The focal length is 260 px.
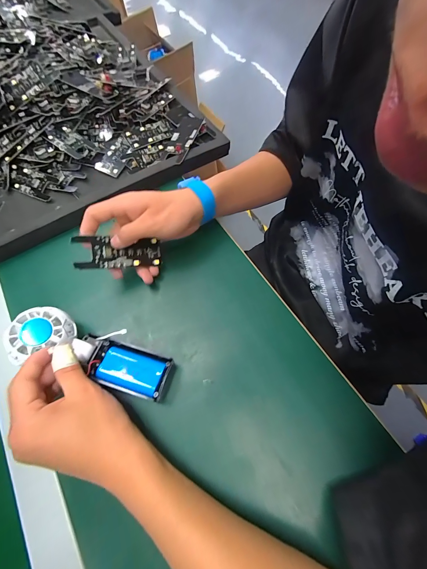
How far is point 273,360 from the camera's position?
303 millimetres

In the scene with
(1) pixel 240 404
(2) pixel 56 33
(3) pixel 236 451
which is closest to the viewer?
(3) pixel 236 451

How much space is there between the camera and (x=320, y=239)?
16.50 inches

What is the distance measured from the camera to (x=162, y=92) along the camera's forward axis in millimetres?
452

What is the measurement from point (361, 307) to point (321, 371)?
0.084 meters

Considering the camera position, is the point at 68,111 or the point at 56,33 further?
the point at 56,33

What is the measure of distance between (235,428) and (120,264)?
0.731 ft

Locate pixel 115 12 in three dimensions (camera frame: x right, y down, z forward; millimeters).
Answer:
(-234, -649, 608)

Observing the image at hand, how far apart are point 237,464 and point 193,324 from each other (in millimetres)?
153

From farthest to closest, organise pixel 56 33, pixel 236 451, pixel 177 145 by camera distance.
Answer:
pixel 56 33 → pixel 177 145 → pixel 236 451

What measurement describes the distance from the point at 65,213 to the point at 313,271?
389 mm

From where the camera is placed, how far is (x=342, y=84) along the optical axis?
0.251 m

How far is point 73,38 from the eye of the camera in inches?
19.35

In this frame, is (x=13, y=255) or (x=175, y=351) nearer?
(x=175, y=351)

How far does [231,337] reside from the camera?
1.035ft

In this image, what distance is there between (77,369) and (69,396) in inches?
0.94

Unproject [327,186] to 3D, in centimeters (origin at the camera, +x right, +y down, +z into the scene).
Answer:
(14.8, -12.8, 33.2)

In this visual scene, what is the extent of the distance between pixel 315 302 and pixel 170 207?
0.911 ft

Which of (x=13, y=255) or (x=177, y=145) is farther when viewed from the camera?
(x=177, y=145)

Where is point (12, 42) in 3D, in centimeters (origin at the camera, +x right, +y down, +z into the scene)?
(-34.4, -41.5, 43.7)

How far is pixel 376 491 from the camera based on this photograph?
0.211 meters

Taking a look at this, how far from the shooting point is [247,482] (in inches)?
9.14

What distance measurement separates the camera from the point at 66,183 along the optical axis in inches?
15.31
